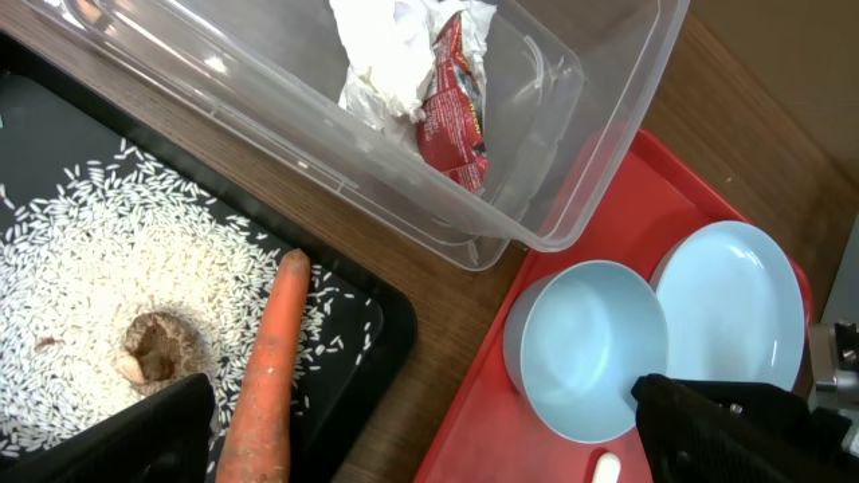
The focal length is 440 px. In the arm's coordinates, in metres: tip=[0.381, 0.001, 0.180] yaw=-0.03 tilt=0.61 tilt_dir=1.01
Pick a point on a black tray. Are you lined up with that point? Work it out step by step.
Black tray: at (63, 122)
Where the gripper would land if lowered straight down: (326, 313)
Error right in the picture ≈ -0.141 m
Error up in the picture ≈ 0.103 m
Picture right, in the arm's axes = (cos(yaw), sin(yaw)) = (cos(-0.03), sin(-0.03)) = (1.000, -0.030)
Picture up, in the arm's axes = (-sin(yaw), cos(yaw)) = (0.030, 1.000)
Move = error right * picture right + error up * picture up = -0.141 * (1.000, -0.030) + 0.103 * (0.030, 1.000) = (-0.138, 0.107) m
Target = tip + move = (0.381, 0.001) + (-0.138, 0.107) = (0.243, 0.108) m
Length of the move = sqrt((-0.138)^2 + 0.107^2) = 0.175 m
Lined up (within 0.02 m)? 0.175 >= 0.02, so no
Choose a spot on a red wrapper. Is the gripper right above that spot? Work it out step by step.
Red wrapper: at (451, 146)
Where the gripper would land if lowered straight down: (326, 313)
Error right in the picture ≈ 0.062 m
Error up in the picture ≈ 0.099 m
Picture right, in the arm's axes = (cos(yaw), sin(yaw)) = (cos(-0.03), sin(-0.03)) = (1.000, -0.030)
Picture up, in the arm's axes = (-sin(yaw), cos(yaw)) = (0.030, 1.000)
Move = error right * picture right + error up * picture up = 0.062 * (1.000, -0.030) + 0.099 * (0.030, 1.000) = (0.065, 0.097) m
Target = tip + move = (0.381, 0.001) + (0.065, 0.097) = (0.446, 0.098) m
Length of the move = sqrt(0.065^2 + 0.097^2) = 0.117 m
Lined up (within 0.02 m)? 0.117 >= 0.02, so no
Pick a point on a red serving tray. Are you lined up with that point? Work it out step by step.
Red serving tray: at (493, 447)
Where the gripper would land if lowered straight down: (326, 313)
Error right in the picture ≈ 0.118 m
Error up in the picture ≈ -0.099 m
Picture right, in the arm's axes = (cos(yaw), sin(yaw)) = (cos(-0.03), sin(-0.03)) = (1.000, -0.030)
Picture up, in the arm's axes = (-sin(yaw), cos(yaw)) = (0.030, 1.000)
Move = error right * picture right + error up * picture up = 0.118 * (1.000, -0.030) + (-0.099) * (0.030, 1.000) = (0.115, -0.103) m
Target = tip + move = (0.381, 0.001) + (0.115, -0.103) = (0.496, -0.102) m
Length of the move = sqrt(0.115^2 + (-0.103)^2) = 0.154 m
Lined up (within 0.02 m)? 0.154 >= 0.02, so no
